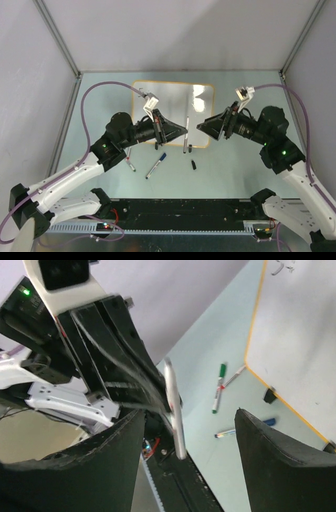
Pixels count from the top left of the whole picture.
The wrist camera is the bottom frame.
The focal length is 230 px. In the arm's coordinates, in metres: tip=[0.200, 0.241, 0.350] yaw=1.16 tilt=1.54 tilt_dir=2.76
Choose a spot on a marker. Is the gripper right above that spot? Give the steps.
Marker: pixel (173, 398)
Spot straight below the gripper: (309, 496)
Offset right in the picture ≈ -0.027 m
Offset up in the picture ≈ 0.029 m
Picture right, in the arm's axes = (cos(yaw), sin(yaw)) = (cos(1.16), sin(1.16)) = (0.399, 0.917)
Picture up, in the arm's axes = (-sin(yaw), cos(yaw)) = (-0.917, 0.399)
Move = offset right × picture right + offset up × picture up = -0.027 × (0.399, 0.917) + 0.029 × (-0.917, 0.399) = (-0.037, -0.013) m
Target = tip + move = (0.200, 0.241) + (-0.037, -0.013) = (0.163, 0.228) m
Distance to move = √((-0.037)² + (-0.013)²) = 0.039 m
Lined up (within 0.02 m)? 0.039 ≥ 0.02, so no
